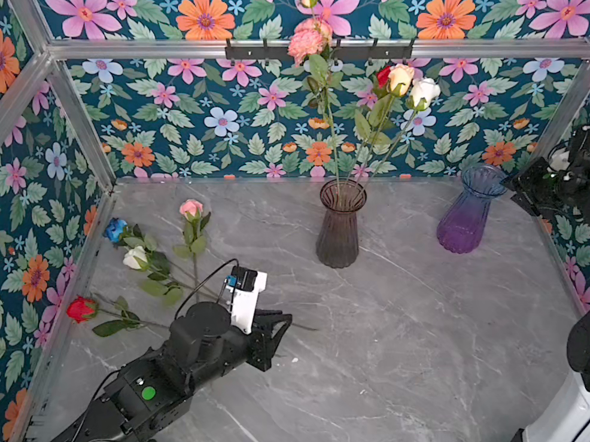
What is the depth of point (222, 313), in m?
0.557
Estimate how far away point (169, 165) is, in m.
1.219
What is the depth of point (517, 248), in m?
1.083
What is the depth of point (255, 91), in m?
1.048
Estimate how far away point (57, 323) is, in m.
1.008
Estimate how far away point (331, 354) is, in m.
0.911
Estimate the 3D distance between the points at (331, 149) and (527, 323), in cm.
63.0
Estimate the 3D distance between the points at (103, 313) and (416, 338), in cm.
68.2
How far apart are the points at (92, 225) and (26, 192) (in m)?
0.279
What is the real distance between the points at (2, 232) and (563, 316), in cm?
117.8
